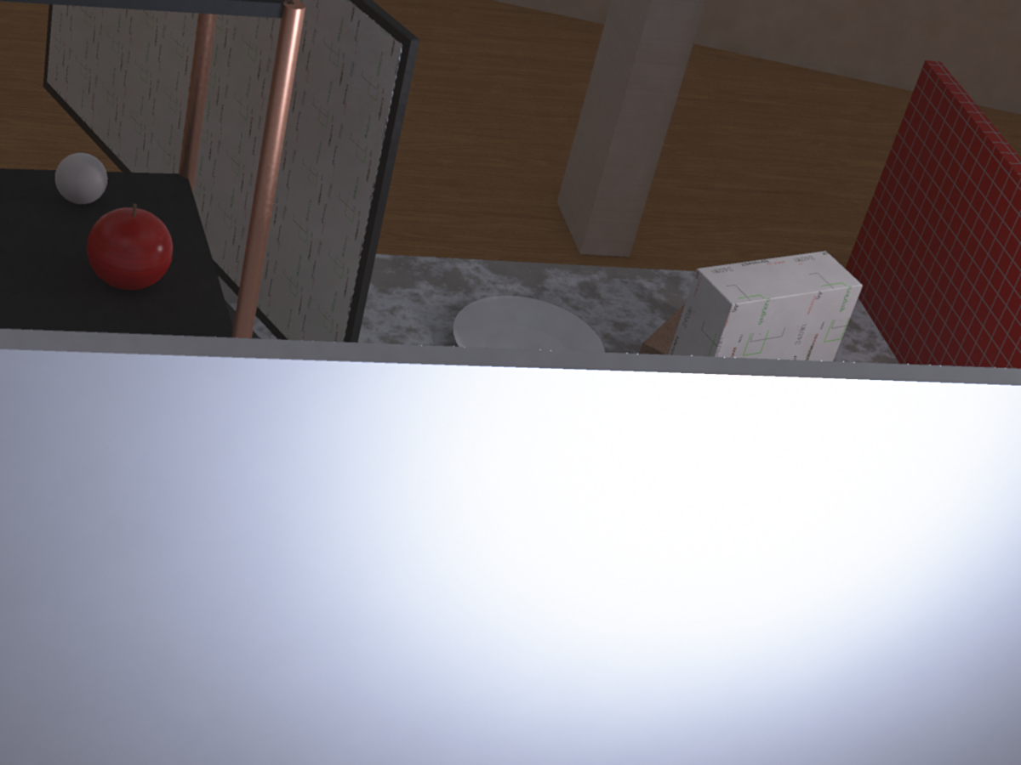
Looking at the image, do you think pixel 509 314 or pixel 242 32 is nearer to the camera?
pixel 242 32

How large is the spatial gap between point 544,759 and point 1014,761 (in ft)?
1.383

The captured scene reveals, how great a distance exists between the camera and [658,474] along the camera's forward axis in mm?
1244

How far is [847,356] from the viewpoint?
2060 millimetres

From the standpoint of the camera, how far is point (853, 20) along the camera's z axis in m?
4.291

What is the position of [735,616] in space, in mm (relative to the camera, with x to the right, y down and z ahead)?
(165, 172, 1352)

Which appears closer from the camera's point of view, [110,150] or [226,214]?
[226,214]

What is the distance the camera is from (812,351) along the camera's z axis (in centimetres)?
180.4

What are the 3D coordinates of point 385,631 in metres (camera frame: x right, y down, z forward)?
(-0.086, 0.173, 1.280)

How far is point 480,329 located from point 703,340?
0.285 m

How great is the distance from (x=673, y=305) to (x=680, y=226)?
5.219 ft

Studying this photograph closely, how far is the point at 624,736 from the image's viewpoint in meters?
1.409

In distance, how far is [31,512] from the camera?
3.749 feet

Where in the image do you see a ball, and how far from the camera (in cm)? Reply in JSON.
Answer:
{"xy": [81, 178], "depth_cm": 142.5}

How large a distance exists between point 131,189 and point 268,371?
428 mm

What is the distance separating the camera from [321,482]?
1181mm

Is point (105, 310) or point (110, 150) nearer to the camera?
point (105, 310)

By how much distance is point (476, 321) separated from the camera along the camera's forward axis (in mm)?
1936
